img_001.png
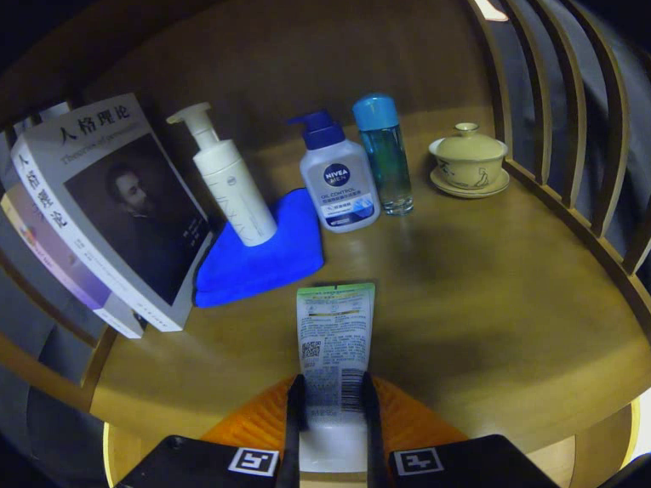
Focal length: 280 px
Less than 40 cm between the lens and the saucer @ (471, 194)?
Yes.
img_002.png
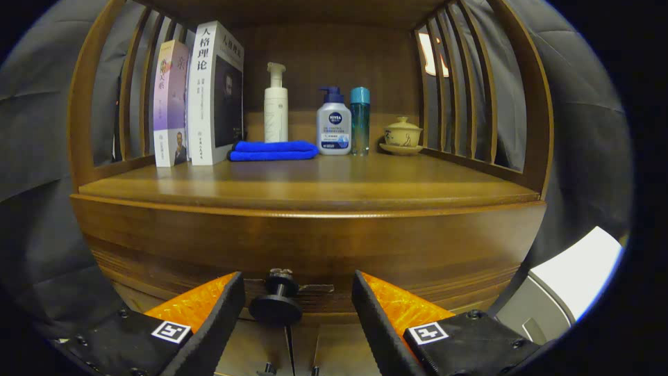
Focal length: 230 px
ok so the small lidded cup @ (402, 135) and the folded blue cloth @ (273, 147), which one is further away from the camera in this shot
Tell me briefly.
Farther: the small lidded cup
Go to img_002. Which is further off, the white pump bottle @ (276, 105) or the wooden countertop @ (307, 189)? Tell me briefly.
The white pump bottle is more distant.
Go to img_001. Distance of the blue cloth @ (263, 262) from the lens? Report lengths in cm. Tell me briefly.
24.6 cm.
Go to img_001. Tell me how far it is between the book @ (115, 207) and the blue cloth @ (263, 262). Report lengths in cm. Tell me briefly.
15.4 cm or so.
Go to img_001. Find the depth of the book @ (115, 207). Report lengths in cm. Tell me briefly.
19.5 cm from the camera.
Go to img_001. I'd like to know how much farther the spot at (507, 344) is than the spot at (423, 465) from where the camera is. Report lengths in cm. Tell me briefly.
Close to 8.9 cm.
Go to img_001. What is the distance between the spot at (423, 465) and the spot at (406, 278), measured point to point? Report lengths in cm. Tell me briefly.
It's about 16.9 cm.
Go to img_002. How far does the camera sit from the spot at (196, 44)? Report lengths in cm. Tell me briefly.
Approximately 22.6 cm.
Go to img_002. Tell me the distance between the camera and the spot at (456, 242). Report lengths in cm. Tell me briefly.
The depth is 16.5 cm.
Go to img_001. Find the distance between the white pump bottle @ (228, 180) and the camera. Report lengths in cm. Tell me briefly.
Depth: 24.3 cm.
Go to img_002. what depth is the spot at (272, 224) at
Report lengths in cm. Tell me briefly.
The camera is 14.8 cm from the spot at (272, 224).
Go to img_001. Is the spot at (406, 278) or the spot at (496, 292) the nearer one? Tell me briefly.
The nearer one is the spot at (496, 292).
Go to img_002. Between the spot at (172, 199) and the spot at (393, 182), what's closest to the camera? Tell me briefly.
The spot at (172, 199), I think.
